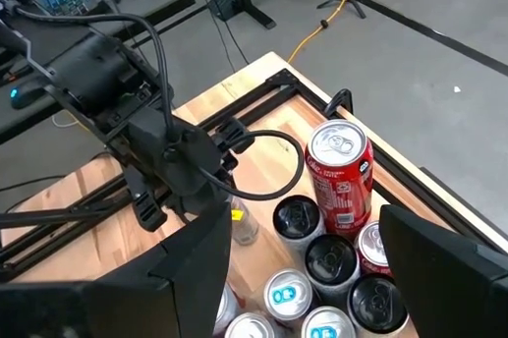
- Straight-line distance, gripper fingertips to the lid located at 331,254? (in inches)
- 9.2 in
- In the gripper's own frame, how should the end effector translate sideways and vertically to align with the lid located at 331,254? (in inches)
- 1.5 in right, 5.9 in down
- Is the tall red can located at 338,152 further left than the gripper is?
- no
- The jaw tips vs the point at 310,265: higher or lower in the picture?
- higher
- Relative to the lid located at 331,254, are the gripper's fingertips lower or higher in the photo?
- higher
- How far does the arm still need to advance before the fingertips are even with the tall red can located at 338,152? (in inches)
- 6.9 in
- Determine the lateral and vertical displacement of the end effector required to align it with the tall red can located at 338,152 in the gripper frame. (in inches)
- 1.5 in right, 1.5 in down
